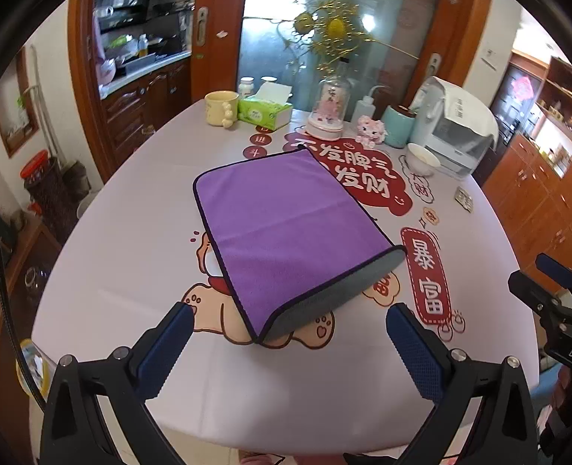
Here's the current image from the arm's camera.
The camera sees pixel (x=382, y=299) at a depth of 32.8 cm.
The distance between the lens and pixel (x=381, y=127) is 59.4 cm.
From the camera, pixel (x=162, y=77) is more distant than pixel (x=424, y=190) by 73.0 cm.
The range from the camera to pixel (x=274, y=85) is 56.7 cm.
